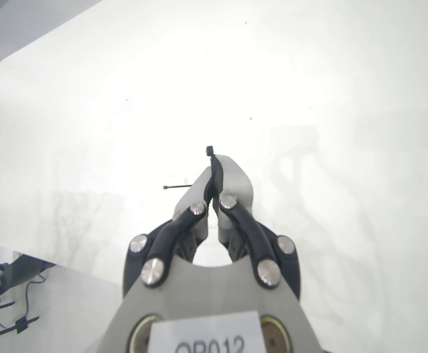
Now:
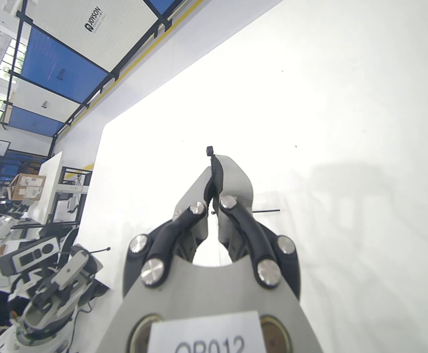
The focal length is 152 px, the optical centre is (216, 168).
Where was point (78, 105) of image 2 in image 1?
out of view
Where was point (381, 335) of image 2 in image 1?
hidden
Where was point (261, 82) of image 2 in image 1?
[221, 33]
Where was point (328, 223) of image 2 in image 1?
[269, 192]
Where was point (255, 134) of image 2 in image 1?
[211, 100]
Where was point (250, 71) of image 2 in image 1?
[209, 14]
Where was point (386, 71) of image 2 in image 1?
[340, 45]
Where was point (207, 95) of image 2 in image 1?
[154, 38]
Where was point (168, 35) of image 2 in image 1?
out of view
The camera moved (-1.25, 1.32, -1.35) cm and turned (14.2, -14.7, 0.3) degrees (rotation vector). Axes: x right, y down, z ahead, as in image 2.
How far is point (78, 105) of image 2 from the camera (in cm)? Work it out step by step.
Match in image 1: out of view, so can't triangulate
Depth ≈ 317.2 cm
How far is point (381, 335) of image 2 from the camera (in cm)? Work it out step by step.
Match in image 1: hidden, so can't triangulate
Depth ≈ 13.7 cm
